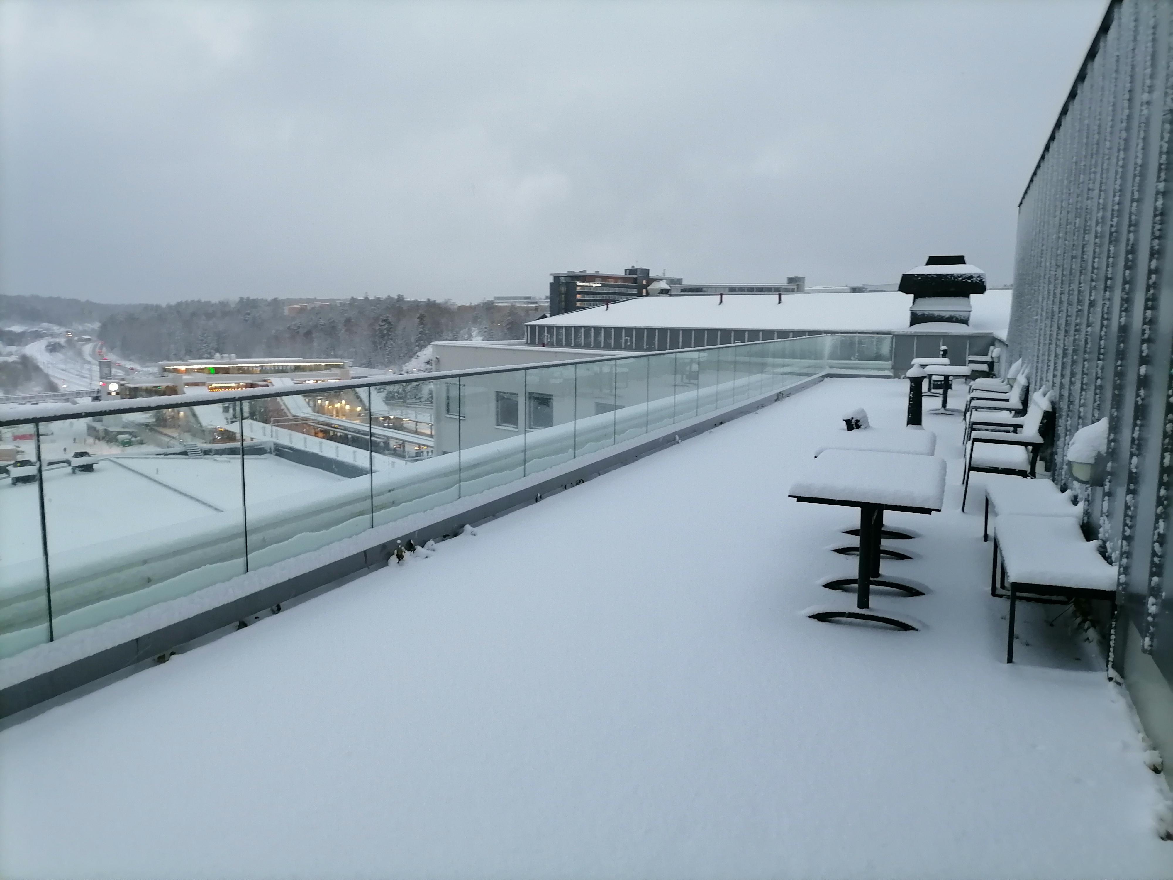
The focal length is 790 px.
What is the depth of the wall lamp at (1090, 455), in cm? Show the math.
Edge pixels: (1102, 418), (1098, 486)
True span ≈ 36.2 cm
Span in the image = sqrt((1102 - 1098)^2 + (486 - 418)^2) = 68 px
Distance from the camera = focal length * true span / span in the image = 790 * 36.2 / 68 = 420.6 cm
